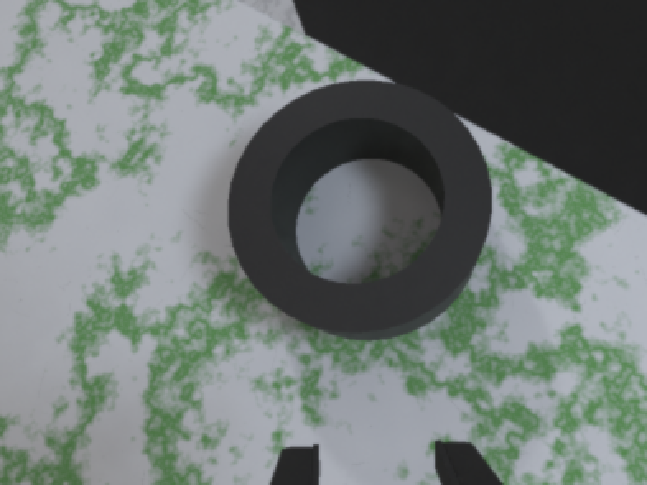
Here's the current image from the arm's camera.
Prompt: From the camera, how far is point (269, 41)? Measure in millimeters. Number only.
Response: 312

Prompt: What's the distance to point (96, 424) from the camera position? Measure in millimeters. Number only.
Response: 274

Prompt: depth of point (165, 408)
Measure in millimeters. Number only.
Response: 269

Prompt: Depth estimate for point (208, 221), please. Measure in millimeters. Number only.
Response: 290

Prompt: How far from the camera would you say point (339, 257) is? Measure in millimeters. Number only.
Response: 271

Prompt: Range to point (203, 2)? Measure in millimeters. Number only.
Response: 329

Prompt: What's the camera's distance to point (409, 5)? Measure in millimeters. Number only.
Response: 713

